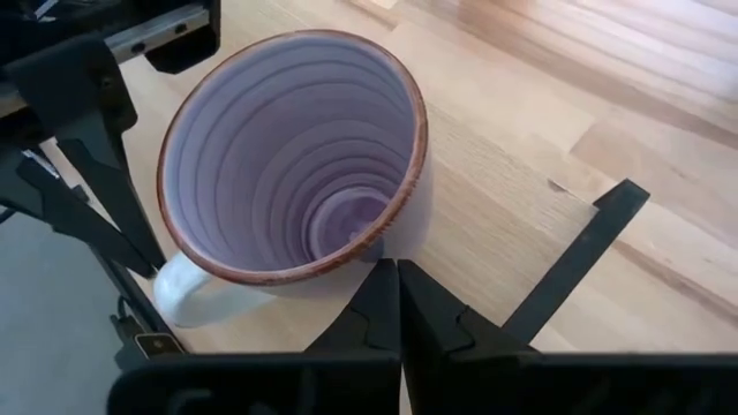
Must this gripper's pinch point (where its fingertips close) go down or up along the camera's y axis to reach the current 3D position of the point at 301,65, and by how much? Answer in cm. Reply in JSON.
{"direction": "up", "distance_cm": 7.5}

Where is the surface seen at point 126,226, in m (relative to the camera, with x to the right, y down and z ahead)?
(-0.093, 0.006, 0.142)

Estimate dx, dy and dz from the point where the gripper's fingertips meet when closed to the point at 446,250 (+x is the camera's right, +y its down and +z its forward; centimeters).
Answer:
(3.0, 0.3, 8.5)

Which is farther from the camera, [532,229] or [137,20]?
[532,229]

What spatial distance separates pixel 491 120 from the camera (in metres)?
0.377

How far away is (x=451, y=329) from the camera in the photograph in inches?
2.62

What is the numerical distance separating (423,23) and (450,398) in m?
0.457

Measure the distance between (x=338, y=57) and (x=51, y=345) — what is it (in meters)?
1.700

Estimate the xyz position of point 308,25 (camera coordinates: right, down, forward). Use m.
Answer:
(-0.078, -0.240, 0.485)

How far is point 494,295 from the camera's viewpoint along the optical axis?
0.181m

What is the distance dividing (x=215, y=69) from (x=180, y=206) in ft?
0.173

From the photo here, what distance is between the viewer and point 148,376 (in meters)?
0.035

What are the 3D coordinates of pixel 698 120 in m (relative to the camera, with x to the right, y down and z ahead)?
(0.295, -0.080, 0.331)

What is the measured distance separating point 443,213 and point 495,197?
0.093ft

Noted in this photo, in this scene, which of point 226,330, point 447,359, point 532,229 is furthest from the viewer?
point 226,330

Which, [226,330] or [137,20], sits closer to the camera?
[137,20]

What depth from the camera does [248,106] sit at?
147 mm

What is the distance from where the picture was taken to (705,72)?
34.5 cm

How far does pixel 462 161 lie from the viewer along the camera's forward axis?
0.685ft

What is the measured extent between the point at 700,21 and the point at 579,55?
114mm

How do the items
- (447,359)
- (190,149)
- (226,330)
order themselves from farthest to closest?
(226,330), (190,149), (447,359)

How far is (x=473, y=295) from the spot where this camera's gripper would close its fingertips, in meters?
0.088

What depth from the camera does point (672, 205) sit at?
1.022 ft

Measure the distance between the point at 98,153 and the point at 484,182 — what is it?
0.175 meters

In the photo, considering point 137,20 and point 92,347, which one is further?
point 92,347

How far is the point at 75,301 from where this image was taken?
53.31 inches

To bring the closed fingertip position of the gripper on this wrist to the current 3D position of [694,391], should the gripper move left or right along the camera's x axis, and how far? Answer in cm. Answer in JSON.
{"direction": "right", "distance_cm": 2.2}
